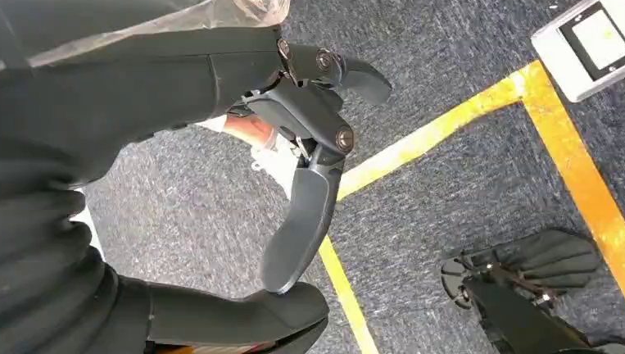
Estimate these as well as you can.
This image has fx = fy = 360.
depth reading for the point at [427, 258]:
62 centimetres
the point at [583, 76] camera distance:
47 centimetres
distance from the point at [414, 342] to the point at [341, 350]:
17 centimetres
the point at [427, 258] to the point at [184, 167] straight line:
74 centimetres
d_depth(the point at [341, 350], the point at [597, 247]):
27 centimetres
range delta the point at [184, 167] minus the point at [414, 342]:
40 centimetres
the point at [111, 245] depth (from camera):
133 centimetres
the point at [111, 245] / the point at [583, 76] distance:
146 centimetres
